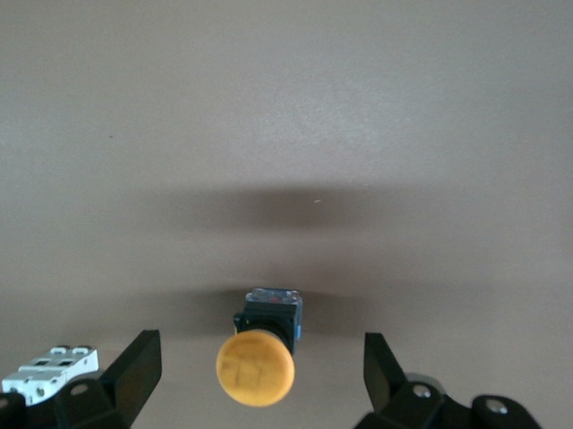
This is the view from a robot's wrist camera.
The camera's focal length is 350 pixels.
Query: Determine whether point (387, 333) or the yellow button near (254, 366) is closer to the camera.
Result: The yellow button near (254, 366).
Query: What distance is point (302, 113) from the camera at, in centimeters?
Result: 22.3 cm.
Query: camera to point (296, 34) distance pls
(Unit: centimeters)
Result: 21.7 cm.
